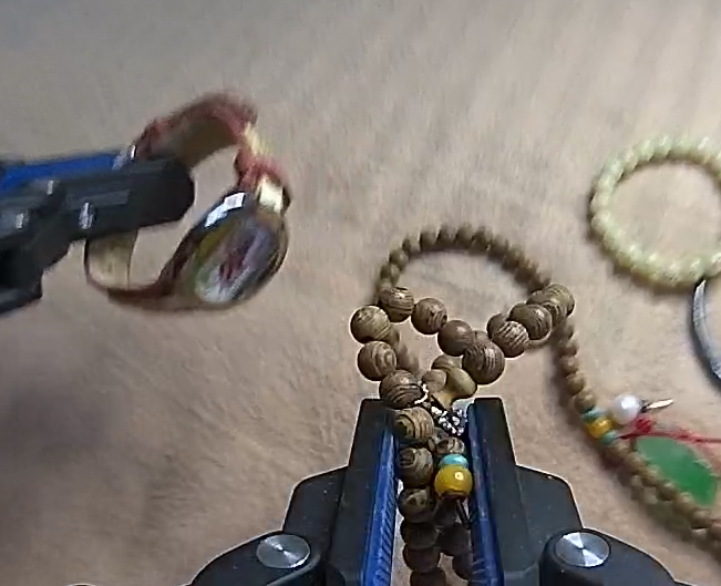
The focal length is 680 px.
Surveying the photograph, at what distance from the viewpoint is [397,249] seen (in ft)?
0.785

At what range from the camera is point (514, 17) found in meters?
0.285

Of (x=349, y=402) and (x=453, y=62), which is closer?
(x=349, y=402)

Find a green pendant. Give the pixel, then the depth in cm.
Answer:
(678,469), 17.9 cm

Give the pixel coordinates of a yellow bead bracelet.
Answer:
(669, 208)

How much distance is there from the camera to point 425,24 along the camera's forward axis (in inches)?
11.66

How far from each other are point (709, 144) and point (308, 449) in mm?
181

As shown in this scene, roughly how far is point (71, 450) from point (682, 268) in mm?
227

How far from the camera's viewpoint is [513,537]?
80 millimetres

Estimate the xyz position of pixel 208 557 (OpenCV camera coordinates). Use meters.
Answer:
(-0.050, 0.085, 0.205)

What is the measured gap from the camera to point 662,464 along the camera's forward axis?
181 mm

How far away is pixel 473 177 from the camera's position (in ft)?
0.813

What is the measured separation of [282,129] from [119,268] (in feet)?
0.419

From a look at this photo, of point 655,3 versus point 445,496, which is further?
point 655,3

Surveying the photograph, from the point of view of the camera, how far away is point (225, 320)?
9.67 inches

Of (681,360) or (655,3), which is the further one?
(655,3)

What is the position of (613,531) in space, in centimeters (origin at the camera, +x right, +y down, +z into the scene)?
(7.0, 6.9, 17.7)

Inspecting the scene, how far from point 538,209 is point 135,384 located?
0.160m

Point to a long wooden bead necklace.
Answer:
[573, 383]

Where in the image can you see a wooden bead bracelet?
(462,339)

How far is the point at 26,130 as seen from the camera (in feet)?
1.106
